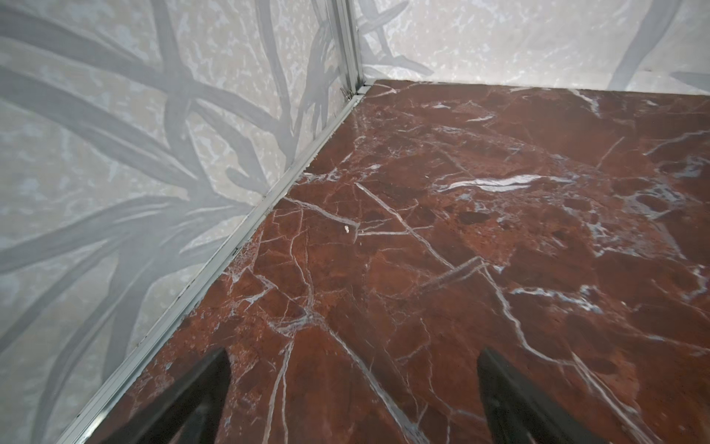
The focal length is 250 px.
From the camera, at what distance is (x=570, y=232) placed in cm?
21.0

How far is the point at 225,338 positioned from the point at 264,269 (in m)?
0.06

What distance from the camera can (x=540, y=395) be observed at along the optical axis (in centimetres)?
6.9

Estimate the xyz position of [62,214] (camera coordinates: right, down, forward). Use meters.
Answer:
(-0.242, -0.005, 0.206)

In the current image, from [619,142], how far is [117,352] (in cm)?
56.3

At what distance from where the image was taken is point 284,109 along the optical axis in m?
0.38

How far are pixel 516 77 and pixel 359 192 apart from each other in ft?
1.01

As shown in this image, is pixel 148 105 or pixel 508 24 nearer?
pixel 148 105

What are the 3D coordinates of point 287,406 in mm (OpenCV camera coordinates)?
(-45, 120, 173)

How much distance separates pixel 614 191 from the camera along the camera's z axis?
0.737 feet

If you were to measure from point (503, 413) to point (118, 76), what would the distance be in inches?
13.20

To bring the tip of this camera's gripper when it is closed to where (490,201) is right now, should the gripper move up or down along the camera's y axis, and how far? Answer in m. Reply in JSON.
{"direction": "up", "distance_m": 0.068}

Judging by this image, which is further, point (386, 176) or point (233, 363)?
point (386, 176)

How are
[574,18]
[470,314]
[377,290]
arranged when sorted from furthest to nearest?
[574,18] > [377,290] > [470,314]

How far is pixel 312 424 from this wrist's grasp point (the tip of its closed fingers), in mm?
105

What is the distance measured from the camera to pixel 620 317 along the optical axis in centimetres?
16.8

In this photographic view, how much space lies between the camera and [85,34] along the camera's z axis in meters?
0.19

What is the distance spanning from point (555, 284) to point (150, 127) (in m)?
0.38

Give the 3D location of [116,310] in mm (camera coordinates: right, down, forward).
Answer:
(-243, 86, 254)

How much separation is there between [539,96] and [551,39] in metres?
0.07

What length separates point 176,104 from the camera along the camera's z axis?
0.26 m

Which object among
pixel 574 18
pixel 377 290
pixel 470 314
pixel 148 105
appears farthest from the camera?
pixel 574 18

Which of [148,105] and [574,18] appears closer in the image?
[148,105]

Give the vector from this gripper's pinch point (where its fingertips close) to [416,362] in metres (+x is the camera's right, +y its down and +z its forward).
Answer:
(0.044, 0.042, 0.079)

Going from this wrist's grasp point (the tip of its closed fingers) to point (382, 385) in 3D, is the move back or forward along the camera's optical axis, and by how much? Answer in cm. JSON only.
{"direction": "forward", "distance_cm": 7.4}

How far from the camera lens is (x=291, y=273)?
0.24 meters

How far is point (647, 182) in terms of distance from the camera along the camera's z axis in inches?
8.82
